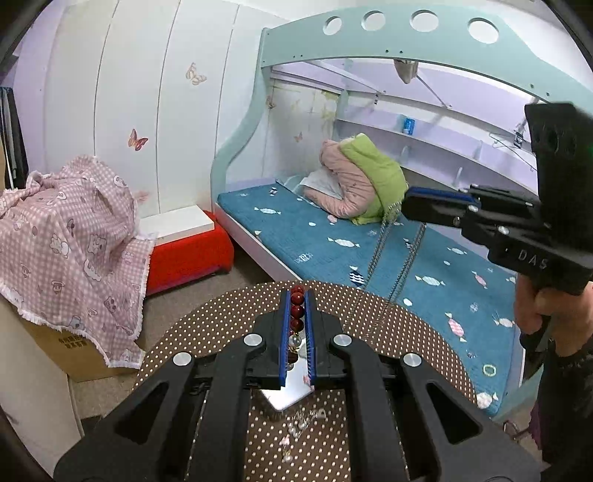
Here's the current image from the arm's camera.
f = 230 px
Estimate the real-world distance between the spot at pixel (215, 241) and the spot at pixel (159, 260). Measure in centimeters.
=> about 35.2 cm
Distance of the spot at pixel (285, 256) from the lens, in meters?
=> about 1.035 m
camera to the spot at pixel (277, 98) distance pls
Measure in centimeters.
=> about 141.7 cm
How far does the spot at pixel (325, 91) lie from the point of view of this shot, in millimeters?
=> about 1634 mm
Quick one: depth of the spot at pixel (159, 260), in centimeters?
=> about 105.5 cm
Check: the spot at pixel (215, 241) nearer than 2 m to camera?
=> yes
